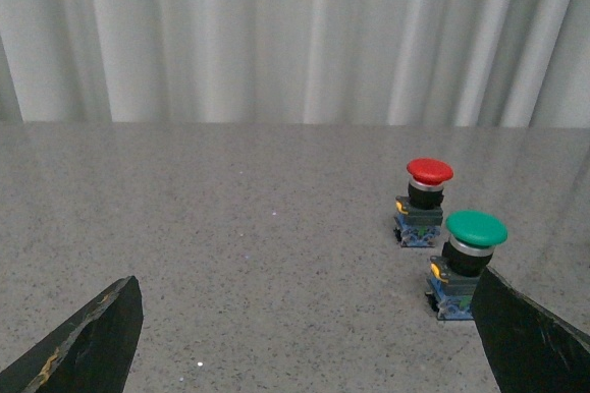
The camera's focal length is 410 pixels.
right shift needed to reach the green button located at (478, 229)?
Yes
How far forward is the green button located at (478, 229), measured from the fingertips along where the gripper points (centimetres)?
14.5 centimeters
